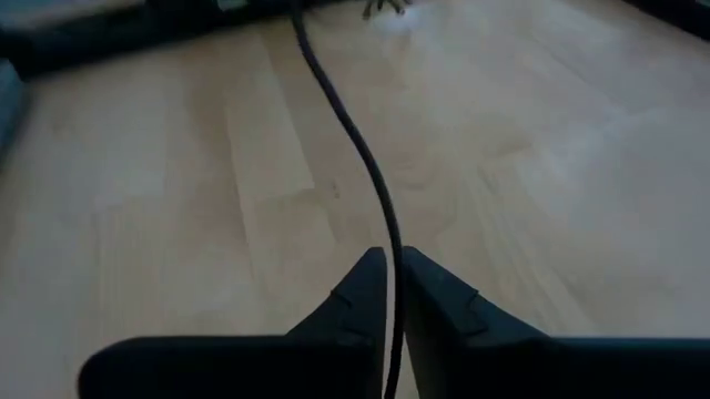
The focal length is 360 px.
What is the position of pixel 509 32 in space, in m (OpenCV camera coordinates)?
(0.122, -0.137, 0.290)

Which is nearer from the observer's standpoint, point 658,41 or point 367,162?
point 367,162

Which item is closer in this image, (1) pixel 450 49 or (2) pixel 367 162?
(2) pixel 367 162

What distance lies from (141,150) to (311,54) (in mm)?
144

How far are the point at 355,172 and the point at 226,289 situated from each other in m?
0.093

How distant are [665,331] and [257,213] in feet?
0.621

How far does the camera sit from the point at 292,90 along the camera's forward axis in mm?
268

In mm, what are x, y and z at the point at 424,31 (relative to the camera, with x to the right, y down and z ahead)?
(55, -144, 305)

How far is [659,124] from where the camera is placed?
210 millimetres

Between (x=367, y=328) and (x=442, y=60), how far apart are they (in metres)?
0.257

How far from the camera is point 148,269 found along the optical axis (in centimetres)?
18.1

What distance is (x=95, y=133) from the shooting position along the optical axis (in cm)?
25.9

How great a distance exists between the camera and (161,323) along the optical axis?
163 millimetres

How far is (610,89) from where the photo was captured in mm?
234

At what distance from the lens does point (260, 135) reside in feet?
0.783

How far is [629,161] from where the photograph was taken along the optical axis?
0.639 ft

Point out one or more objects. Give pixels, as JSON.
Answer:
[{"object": "cord", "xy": [392, 221]}]
